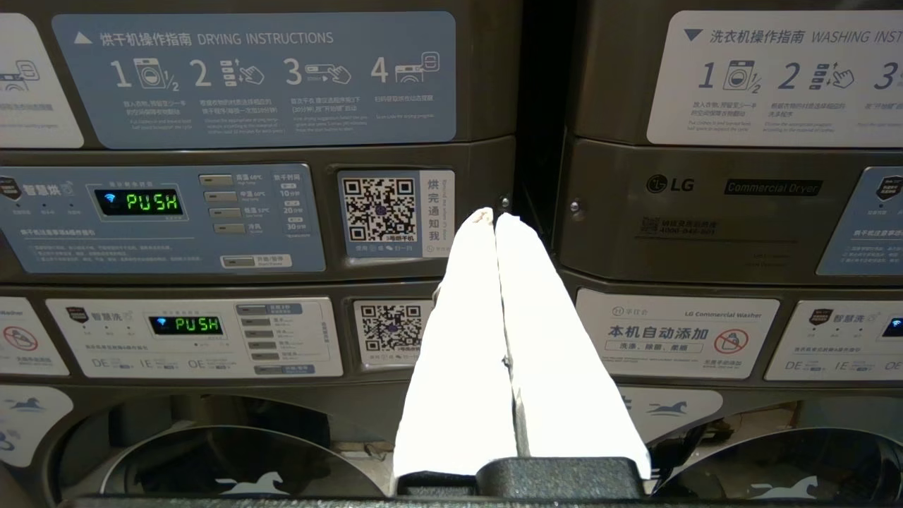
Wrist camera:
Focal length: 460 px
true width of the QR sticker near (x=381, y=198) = 2.5 in
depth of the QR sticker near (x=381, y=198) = 16.1 in
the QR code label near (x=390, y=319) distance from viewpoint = 18.8 in
